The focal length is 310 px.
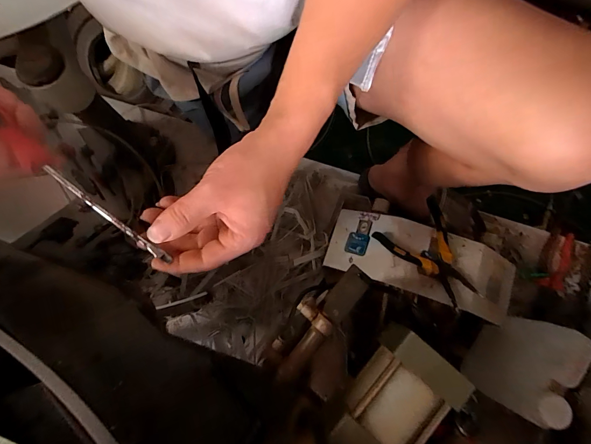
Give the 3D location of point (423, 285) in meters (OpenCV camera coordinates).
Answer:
(0.216, 0.108, 0.536)

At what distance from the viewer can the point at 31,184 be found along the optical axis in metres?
0.500

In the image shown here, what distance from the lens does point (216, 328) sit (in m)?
0.653

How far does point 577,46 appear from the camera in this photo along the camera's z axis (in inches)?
8.85

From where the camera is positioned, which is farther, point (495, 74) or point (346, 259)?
point (346, 259)

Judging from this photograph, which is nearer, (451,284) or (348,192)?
(451,284)

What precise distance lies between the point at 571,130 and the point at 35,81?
0.646 meters

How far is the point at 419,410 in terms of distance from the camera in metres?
0.286

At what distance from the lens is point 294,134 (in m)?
0.256

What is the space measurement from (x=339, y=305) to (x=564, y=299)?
558 mm

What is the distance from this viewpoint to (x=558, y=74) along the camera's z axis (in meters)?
0.226

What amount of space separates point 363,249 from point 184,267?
37.3cm

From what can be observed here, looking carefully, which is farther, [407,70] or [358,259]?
[358,259]

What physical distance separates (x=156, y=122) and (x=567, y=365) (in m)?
0.909

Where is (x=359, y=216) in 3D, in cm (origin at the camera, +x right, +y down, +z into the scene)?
(12.2, -1.1, 59.9)

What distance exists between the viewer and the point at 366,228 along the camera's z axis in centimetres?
58.6

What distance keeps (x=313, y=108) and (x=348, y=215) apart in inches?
14.80

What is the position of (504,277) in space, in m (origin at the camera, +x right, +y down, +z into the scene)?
(0.373, 0.099, 0.565)

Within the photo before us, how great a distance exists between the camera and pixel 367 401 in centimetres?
29.0

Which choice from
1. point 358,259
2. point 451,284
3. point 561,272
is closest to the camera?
point 451,284

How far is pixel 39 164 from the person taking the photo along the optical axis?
0.276 meters

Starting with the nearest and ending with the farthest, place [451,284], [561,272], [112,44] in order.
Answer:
[112,44] < [451,284] < [561,272]

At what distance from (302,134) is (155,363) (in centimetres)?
31.0
